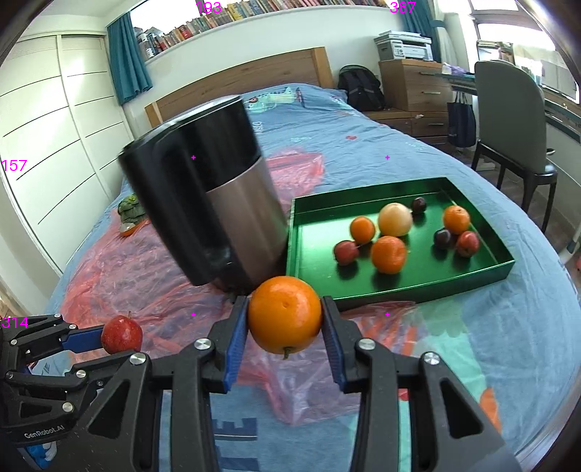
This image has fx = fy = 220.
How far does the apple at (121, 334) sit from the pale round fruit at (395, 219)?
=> approx. 321 millimeters
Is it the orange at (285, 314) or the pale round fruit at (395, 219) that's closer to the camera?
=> the orange
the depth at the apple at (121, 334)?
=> approx. 109 millimeters
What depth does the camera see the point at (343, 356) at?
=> approx. 74 millimeters
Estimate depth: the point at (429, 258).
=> approx. 249 millimeters
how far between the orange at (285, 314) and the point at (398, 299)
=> approx. 165 millimeters
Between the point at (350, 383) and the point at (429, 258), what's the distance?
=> approx. 251 millimeters
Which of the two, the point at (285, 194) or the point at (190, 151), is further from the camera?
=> the point at (285, 194)
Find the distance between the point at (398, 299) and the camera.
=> approx. 209 millimeters
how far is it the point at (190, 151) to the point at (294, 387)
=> approx. 235 millimeters
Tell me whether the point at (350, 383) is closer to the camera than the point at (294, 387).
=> yes
